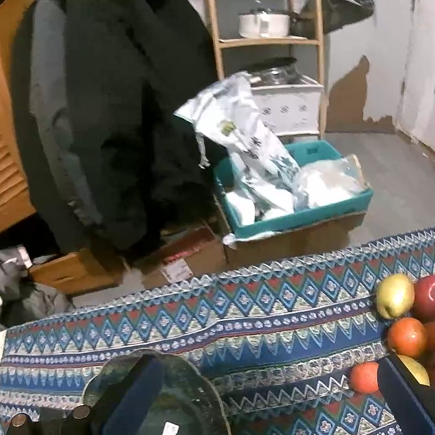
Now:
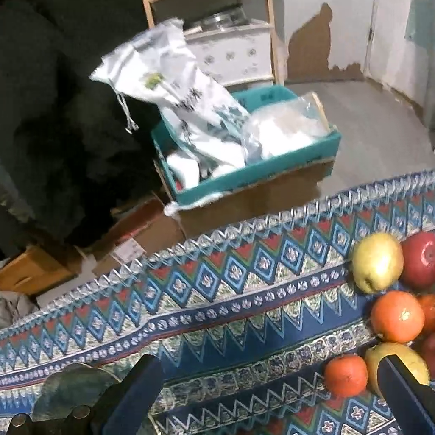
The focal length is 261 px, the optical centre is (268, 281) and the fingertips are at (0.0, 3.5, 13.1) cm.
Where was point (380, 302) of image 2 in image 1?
[394, 325]
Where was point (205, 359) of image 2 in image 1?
[261, 356]
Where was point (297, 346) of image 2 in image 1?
[330, 354]
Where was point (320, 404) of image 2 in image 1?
[345, 400]
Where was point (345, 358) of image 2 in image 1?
[365, 365]
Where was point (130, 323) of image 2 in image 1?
[197, 324]
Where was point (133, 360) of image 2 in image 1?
[196, 353]
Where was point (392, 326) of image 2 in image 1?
[402, 343]
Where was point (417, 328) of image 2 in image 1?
[422, 346]
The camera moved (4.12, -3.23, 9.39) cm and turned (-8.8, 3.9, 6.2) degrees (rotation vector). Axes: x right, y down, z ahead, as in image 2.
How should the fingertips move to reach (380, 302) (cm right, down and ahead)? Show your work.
Same point in image 1: (394, 325)
Lens distortion: large, but it has little effect on this depth
Without the rotation = (394, 325) rotated by (8.8, -3.9, -6.2) degrees = (373, 272)
Shift in y = 272 − 302 = -30 px
Pixels from centre = 272 − 281 = -9 px
Depth = (focal length × move down − pixels from centre × move ahead) ÷ shift = (261 × (-3.23) − (-9) × 9.39) ÷ (-30) = (-843.03 − (-84.51)) ÷ (-30) = -758.52 ÷ (-30) = 25.3 cm
Right of the camera ≈ 11.6 cm
Down from the camera ≈ 2.3 cm
Offset = (right, down, depth) − fingertips = (11.6, 2.3, 25.3) − (0.0, 3.5, 13.1) = (11.6, -1.2, 12.2) cm
If I closed now, would that point be between the fingertips? no
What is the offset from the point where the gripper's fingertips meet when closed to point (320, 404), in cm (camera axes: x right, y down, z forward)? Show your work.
Same point in image 1: (345, 400)
Lens distortion: large, but it has little effect on this depth
Without the rotation = (345, 400) rotated by (8.8, -3.9, -6.2) degrees = (332, 346)
Shift in y = 346 − 404 = -58 px
Pixels from centre = 346 − 281 = 65 px
Depth = (focal length × move down − pixels from centre × move ahead) ÷ shift = (261 × (-3.23) − 65 × 9.39) ÷ (-58) = (-843.03 − 610.35) ÷ (-58) = -1453.38 ÷ (-58) = 25.1 cm
Right of the camera ≈ 5.5 cm
Down from the camera ≈ 13.1 cm
Offset = (right, down, depth) − fingertips = (5.5, 13.1, 25.1) − (0.0, 3.5, 13.1) = (5.5, 9.6, 12.0) cm
If I closed now, would that point be between the fingertips? no
